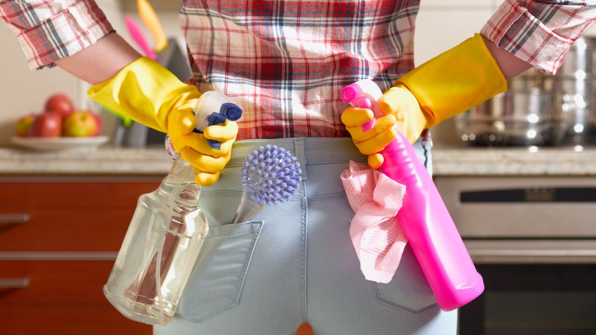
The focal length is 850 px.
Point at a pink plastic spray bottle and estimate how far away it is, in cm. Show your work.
Location: (423, 214)
Opposite edges: (361, 82), (464, 303)
Size in the image = sqrt((464 - 361)**2 + (303 - 82)**2) = 244 px
Actual size ~ 24.9 cm
Distance = focal length * actual size / size in the image = 850 * 24.9 / 244 = 86.7 cm
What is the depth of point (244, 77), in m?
0.93
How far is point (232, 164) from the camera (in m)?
0.93
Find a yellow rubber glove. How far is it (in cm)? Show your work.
Location: (428, 96)
Opposite edges: (353, 140), (494, 59)
Size in the image = sqrt((494 - 353)**2 + (140 - 59)**2) = 163 px
Actual size ~ 17.6 cm
Distance = focal length * actual size / size in the image = 850 * 17.6 / 163 = 91.8 cm
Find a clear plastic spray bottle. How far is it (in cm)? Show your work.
Location: (164, 234)
Opposite edges: (132, 318), (220, 93)
Size in the image = sqrt((220 - 132)**2 + (318 - 93)**2) = 242 px
Actual size ~ 25.9 cm
Distance = focal length * actual size / size in the image = 850 * 25.9 / 242 = 91.0 cm
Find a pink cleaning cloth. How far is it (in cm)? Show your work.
Location: (375, 220)
Opposite edges: (366, 165), (385, 281)
Size in the image = sqrt((385 - 366)**2 + (281 - 165)**2) = 118 px
Actual size ~ 11.9 cm
Distance = focal length * actual size / size in the image = 850 * 11.9 / 118 = 85.7 cm
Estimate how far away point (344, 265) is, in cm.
87.3
